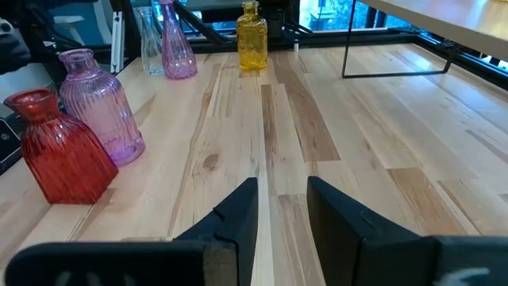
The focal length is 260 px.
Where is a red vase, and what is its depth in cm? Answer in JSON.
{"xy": [73, 168], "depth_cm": 24.5}
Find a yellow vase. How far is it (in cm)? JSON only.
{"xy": [251, 24], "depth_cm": 50.7}
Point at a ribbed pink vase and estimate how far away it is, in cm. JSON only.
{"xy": [94, 99], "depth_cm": 26.7}
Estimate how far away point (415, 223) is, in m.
0.228
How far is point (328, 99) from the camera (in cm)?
42.9
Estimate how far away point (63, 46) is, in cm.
69.6
